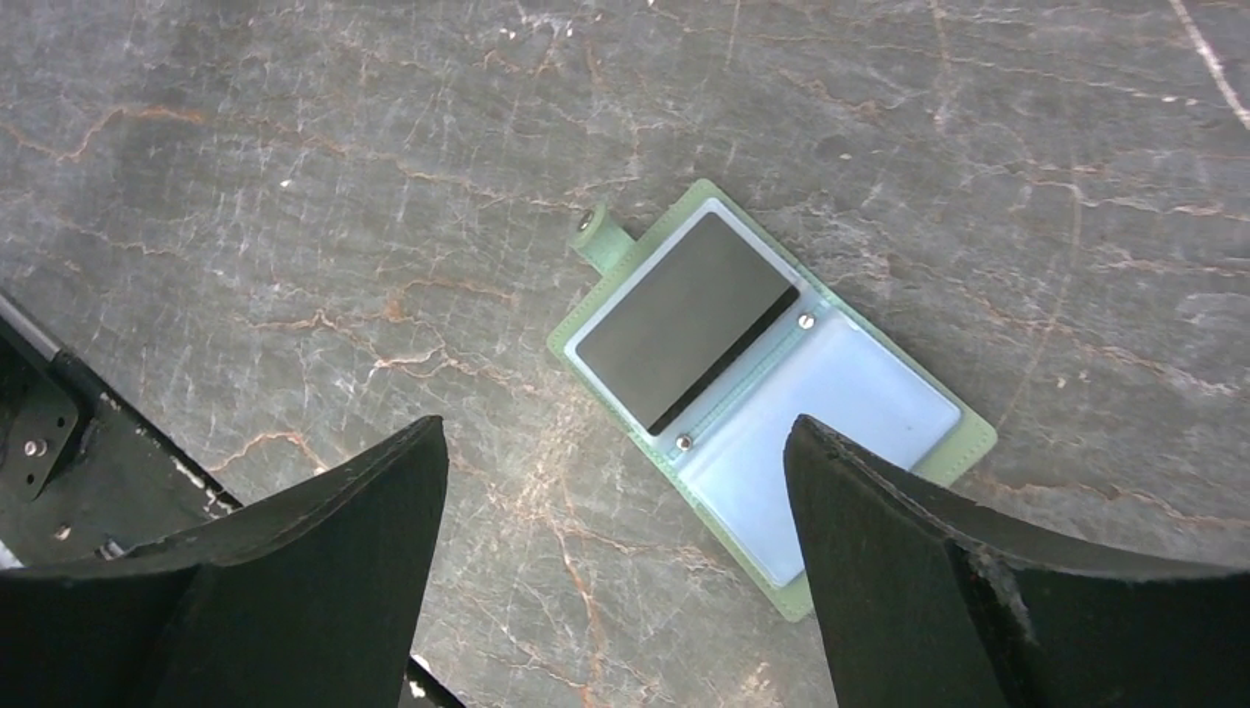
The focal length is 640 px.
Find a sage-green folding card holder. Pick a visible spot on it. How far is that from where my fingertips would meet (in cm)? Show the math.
Where the fingertips would meet: pixel (615, 428), depth ~ 15.0 cm
Sage-green folding card holder: pixel (814, 365), depth ~ 25.3 cm
Ahead = object depth - fingertip depth = 25.3 - 15.0 = 10.3 cm
Right of the fingertips ~ 7.8 cm
Down from the fingertips ~ -1.3 cm
Total distance = sqrt(ahead**2 + right**2 + down**2) = sqrt(10.3**2 + 7.8**2 + (-1.3)**2) = 13.0 cm
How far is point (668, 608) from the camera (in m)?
0.272
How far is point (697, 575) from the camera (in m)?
0.270
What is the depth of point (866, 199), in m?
0.263
